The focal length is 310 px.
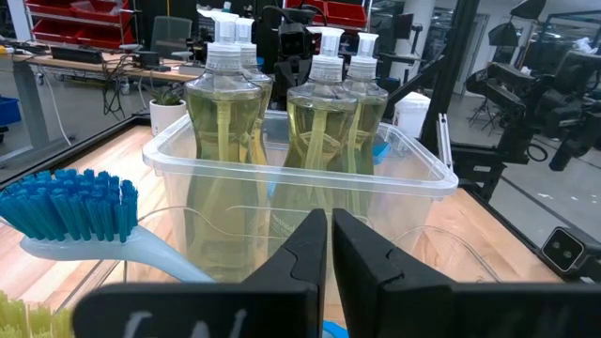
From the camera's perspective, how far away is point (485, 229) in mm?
479

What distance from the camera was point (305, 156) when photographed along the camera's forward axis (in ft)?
0.864

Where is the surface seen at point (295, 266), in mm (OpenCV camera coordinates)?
(-2, 20, 65)

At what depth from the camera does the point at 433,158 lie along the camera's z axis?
0.292 meters

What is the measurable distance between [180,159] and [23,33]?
5.984m

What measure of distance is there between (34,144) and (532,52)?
16.893 feet

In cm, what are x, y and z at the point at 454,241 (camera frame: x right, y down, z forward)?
(21.7, 10.0, 43.5)

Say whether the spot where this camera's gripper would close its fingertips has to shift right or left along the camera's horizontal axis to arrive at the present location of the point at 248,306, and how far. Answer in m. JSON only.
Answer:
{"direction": "left", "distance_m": 0.016}

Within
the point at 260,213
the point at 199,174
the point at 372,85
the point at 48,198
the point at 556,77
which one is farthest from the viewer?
the point at 556,77

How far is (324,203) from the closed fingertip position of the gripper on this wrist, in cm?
12.2

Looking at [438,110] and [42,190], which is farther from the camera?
[438,110]

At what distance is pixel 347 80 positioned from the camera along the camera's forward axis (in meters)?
0.307

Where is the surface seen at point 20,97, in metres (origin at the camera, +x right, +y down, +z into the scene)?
(-2.157, -0.572, 2.298)

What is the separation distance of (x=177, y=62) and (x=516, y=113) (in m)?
2.206

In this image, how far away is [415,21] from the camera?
163.03 inches

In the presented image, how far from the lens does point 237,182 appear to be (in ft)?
0.728

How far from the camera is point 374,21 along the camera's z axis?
4.192m

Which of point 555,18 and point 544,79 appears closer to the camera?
point 544,79

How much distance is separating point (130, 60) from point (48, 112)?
56.68 inches

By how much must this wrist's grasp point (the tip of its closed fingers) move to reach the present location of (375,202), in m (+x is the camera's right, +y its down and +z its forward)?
(0.045, 0.004, 0.123)

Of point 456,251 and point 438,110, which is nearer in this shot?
point 456,251

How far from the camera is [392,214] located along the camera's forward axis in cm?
24.1

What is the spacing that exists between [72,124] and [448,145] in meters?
3.402

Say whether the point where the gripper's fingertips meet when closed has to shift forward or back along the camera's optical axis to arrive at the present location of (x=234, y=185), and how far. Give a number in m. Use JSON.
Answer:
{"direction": "forward", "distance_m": 0.114}

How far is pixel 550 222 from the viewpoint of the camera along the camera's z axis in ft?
7.815

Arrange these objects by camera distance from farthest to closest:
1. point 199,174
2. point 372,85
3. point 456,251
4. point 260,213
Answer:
point 456,251, point 372,85, point 260,213, point 199,174

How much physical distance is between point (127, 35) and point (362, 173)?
16.809 feet
